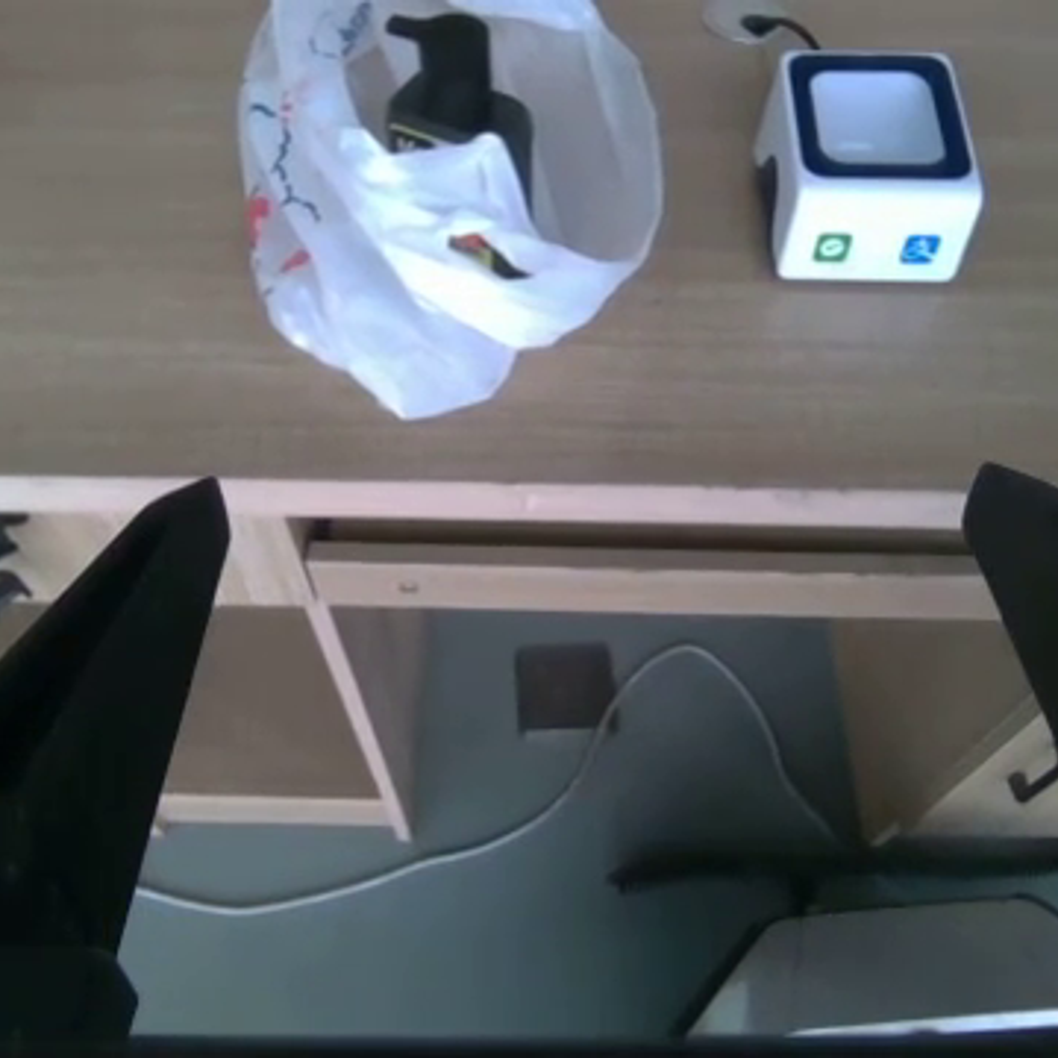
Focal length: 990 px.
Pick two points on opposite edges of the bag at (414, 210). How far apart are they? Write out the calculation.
Physical size: about 20.8 cm
Edge pixels: (248, 210), (659, 210)
Size in the image = 659 - 248 = 411 px
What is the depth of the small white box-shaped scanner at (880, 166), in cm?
46.8
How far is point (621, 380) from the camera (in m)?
0.47
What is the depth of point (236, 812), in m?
1.01
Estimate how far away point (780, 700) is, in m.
1.11
